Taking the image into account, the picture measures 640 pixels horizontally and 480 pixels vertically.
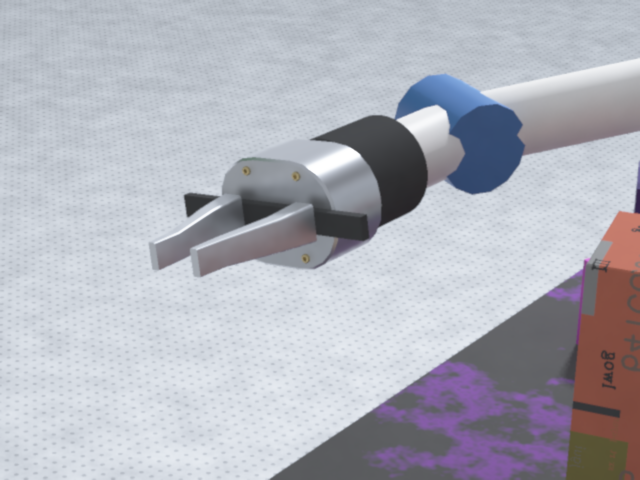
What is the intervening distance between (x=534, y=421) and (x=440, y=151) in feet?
0.704

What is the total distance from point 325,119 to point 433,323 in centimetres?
100.6

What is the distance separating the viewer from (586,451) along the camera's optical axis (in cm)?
84.5

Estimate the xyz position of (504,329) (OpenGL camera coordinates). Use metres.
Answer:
(0.130, -0.063, -1.208)

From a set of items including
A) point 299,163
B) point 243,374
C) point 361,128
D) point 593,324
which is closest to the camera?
point 593,324

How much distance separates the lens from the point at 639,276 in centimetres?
80.1

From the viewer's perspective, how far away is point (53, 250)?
3.021 metres

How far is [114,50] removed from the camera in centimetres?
412.1

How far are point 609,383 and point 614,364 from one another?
11mm

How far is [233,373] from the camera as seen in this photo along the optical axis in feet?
8.574

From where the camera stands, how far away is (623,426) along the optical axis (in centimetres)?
83.2

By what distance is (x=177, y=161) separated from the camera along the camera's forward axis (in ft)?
11.294

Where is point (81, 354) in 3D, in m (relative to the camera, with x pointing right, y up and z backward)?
(-0.369, -0.177, -2.658)

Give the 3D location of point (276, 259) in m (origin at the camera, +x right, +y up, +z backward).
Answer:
(-0.023, -0.010, -0.906)

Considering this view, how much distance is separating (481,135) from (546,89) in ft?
0.166

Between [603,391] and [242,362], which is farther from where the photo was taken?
[242,362]

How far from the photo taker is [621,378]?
824mm

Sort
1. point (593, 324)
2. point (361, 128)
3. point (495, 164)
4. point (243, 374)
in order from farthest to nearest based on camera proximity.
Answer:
point (243, 374) > point (495, 164) > point (361, 128) > point (593, 324)

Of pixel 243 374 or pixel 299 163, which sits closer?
pixel 299 163

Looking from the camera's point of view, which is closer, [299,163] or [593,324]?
[593,324]

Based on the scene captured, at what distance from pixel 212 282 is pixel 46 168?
0.630 meters

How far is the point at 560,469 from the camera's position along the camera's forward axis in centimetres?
103.4

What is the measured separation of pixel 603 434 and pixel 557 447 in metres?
0.223
